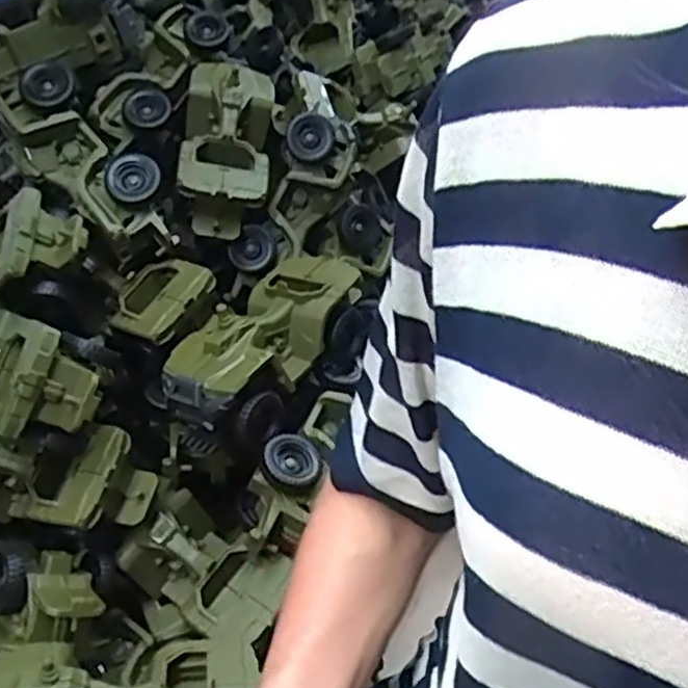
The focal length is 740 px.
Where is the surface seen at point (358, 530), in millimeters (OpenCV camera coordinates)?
(7, 99, 387)

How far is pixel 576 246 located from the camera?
0.727 ft

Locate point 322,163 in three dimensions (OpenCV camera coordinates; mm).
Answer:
(-20, -164, 679)

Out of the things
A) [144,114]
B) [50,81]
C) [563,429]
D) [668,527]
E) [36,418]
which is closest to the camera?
[668,527]

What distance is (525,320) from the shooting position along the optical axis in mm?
236

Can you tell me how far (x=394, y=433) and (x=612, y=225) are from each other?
18.8 cm

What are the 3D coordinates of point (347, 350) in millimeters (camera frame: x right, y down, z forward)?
(3, 6, 603)

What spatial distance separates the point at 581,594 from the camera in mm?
211

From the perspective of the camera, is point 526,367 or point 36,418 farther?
point 36,418

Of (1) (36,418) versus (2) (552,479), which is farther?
(1) (36,418)

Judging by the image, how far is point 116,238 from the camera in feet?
1.862

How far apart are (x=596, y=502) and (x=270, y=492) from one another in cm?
34.7

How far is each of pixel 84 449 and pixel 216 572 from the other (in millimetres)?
131

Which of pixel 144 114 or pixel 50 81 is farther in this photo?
pixel 144 114

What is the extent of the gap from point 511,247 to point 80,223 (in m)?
0.409

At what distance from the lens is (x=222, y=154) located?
65.0 cm

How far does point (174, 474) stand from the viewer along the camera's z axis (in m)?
0.559

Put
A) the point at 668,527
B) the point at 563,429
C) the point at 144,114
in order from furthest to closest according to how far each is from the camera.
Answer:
1. the point at 144,114
2. the point at 563,429
3. the point at 668,527

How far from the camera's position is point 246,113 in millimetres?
684

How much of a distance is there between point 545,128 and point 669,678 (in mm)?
163

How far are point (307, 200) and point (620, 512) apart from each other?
1.762 feet

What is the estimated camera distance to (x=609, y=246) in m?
0.213

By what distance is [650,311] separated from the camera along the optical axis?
0.203 metres
